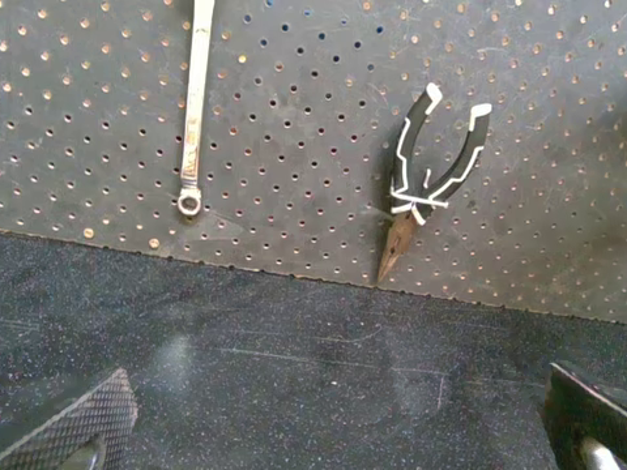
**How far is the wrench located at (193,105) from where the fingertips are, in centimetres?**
26.5 cm.

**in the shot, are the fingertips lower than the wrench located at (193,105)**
Yes.

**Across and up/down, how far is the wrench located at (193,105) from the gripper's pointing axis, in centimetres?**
Left 11.2 cm; up 2.2 cm.

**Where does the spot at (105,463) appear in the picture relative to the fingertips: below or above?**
Below.

